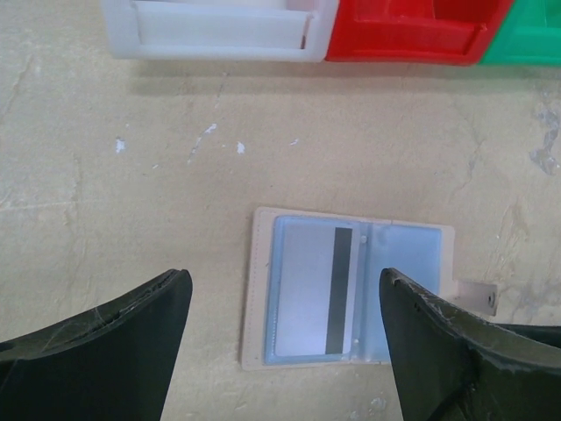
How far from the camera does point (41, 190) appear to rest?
8.41 inches

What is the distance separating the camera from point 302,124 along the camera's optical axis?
0.843ft

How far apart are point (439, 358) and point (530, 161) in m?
0.304

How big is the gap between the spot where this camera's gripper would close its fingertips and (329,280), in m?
0.118

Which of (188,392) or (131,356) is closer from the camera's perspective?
(131,356)

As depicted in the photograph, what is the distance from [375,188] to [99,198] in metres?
0.180

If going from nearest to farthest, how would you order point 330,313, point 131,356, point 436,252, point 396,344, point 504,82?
point 131,356, point 396,344, point 330,313, point 436,252, point 504,82

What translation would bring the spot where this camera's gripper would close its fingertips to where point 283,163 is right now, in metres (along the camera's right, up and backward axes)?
(0.001, 0.058, -0.104)

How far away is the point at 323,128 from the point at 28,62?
0.176 metres

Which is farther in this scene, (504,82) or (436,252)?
(504,82)

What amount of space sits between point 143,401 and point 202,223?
139 millimetres

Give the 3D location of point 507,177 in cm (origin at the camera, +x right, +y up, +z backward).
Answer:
(19.2, 2.8, -30.6)

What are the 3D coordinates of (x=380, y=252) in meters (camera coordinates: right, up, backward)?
(0.074, -0.030, -0.271)

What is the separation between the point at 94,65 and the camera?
0.729ft

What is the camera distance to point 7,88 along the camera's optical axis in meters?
0.210

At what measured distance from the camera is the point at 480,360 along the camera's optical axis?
6.4cm

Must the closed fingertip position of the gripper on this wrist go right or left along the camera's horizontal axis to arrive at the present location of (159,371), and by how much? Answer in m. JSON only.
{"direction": "left", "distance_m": 0.038}

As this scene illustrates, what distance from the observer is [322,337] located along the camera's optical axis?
25.7cm

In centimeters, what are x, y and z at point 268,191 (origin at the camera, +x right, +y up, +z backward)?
(-0.7, 1.2, -24.9)

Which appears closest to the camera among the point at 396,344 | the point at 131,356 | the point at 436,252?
the point at 131,356

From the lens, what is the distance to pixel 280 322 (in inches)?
9.82

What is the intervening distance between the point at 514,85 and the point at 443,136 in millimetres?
89

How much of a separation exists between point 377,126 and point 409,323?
19.4 centimetres

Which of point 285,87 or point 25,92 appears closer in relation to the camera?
point 25,92

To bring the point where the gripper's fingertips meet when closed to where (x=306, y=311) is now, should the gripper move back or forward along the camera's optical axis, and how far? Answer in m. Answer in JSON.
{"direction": "forward", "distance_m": 0.106}

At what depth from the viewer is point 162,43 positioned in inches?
7.78

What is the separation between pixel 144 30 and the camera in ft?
0.626
